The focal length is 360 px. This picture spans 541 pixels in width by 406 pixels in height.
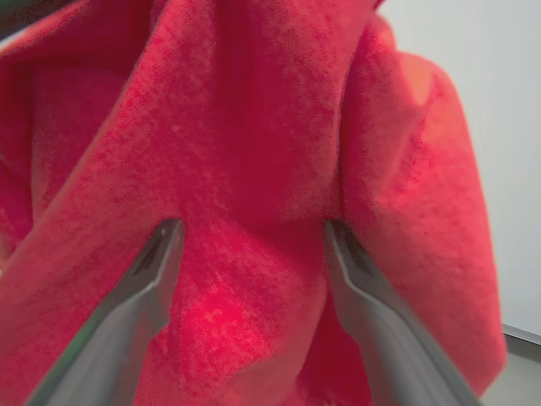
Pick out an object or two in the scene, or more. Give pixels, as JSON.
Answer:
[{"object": "hanging cloth", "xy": [249, 123]}]

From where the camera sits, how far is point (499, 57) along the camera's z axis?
46.7cm

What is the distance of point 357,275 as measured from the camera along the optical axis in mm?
87

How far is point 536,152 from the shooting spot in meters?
0.497

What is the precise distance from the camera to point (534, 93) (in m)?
0.469

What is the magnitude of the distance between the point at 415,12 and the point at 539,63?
16.4cm

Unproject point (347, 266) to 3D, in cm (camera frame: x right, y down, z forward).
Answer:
(1.9, 1.6, 9.0)

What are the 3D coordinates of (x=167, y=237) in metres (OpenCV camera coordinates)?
(-0.029, 0.010, 0.097)

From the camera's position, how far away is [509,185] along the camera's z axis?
1.740 ft

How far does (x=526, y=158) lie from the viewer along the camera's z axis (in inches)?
19.93

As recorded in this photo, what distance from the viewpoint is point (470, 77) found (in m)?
0.489

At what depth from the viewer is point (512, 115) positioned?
49.0cm
